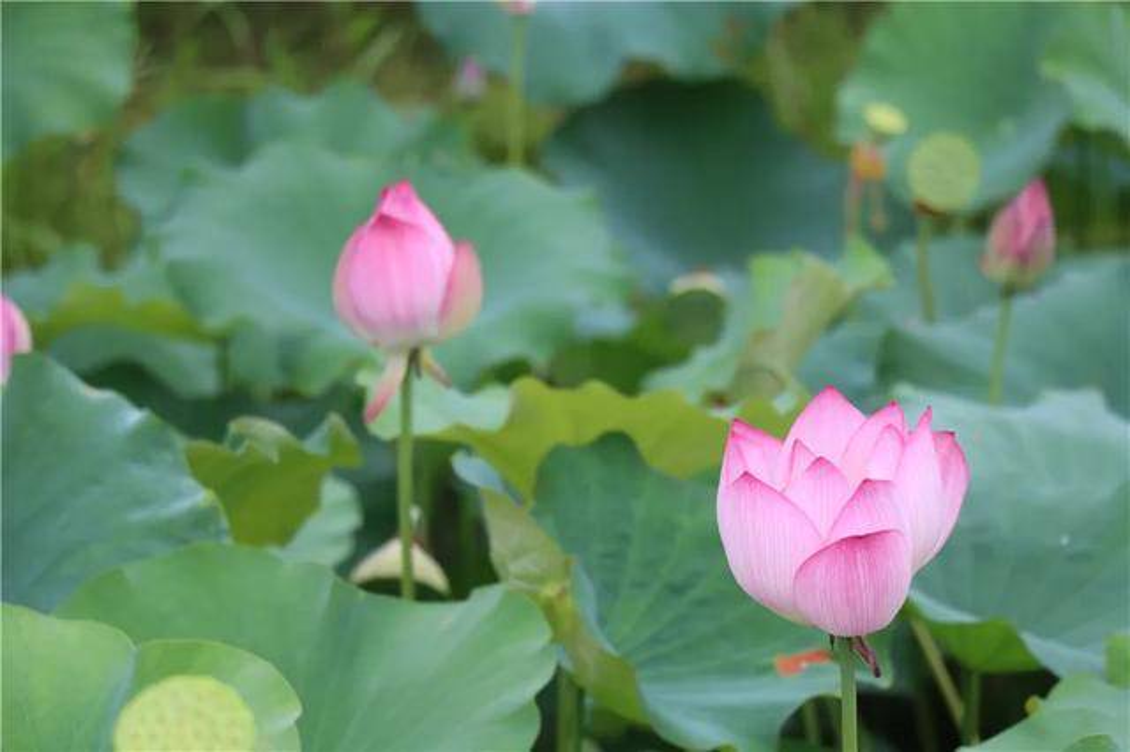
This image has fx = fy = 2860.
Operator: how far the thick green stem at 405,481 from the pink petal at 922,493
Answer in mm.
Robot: Roughly 460 millimetres.
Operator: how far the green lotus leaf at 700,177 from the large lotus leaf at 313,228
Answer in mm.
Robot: Roughly 776 millimetres.
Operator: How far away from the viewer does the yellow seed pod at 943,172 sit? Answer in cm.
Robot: Roughly 231.1 centimetres.
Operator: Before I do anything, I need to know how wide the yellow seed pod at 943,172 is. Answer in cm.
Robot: Roughly 6.4 centimetres.
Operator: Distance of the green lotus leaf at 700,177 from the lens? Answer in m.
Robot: Roughly 3.294 metres.
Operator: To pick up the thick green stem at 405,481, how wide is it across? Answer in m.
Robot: Roughly 0.009 metres.
